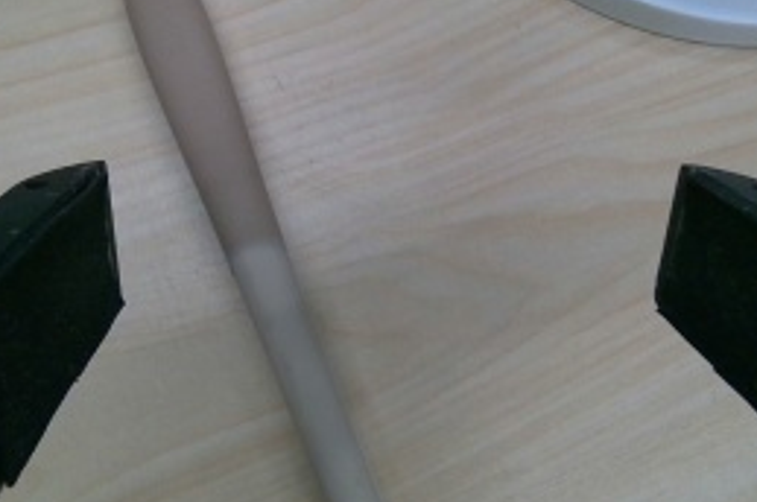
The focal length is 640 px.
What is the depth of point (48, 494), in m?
0.165
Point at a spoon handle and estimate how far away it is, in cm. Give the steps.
Pixel: (229, 179)
Edges: (222, 253), (279, 230)
Apparent span = √((279 - 222)² + (253 - 230)²) = 61 px
Actual span ≈ 1.7 cm
Depth = focal length · actual span / apparent span = 640 · 1.7 / 61 = 17.8 cm
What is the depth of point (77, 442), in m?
0.169
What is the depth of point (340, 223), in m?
0.190
